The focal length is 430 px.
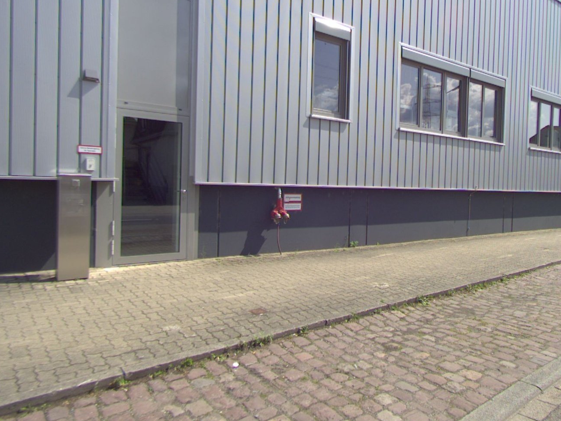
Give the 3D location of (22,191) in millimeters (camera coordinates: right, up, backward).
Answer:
(-3301, 250, -5834)

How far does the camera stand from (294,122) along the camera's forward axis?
7.86 metres

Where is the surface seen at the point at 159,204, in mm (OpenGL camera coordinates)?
(-2483, 130, -9152)

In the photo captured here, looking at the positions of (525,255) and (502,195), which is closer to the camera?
(525,255)

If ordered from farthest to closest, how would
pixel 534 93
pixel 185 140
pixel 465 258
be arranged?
pixel 534 93
pixel 465 258
pixel 185 140

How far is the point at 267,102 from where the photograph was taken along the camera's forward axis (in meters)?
7.54

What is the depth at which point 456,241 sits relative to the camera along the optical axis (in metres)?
10.4

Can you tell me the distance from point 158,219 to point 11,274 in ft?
10.9

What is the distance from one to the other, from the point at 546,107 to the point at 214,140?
14852mm

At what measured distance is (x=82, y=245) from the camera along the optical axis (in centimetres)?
568

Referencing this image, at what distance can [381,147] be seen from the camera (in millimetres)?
9114

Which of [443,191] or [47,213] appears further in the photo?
[443,191]

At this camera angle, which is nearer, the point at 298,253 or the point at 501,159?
the point at 298,253

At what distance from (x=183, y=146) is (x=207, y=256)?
71.3 inches

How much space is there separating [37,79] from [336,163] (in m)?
5.11

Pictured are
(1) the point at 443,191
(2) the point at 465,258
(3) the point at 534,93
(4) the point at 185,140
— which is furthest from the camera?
(3) the point at 534,93

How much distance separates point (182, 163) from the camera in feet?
22.6

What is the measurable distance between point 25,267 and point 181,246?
2051mm

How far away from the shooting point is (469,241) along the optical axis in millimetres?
10380

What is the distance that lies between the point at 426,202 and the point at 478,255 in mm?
2186

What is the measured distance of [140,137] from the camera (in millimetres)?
10401

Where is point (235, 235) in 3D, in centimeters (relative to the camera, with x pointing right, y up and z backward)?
(-76, -42, -758)

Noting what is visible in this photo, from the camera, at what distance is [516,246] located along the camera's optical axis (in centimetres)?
968
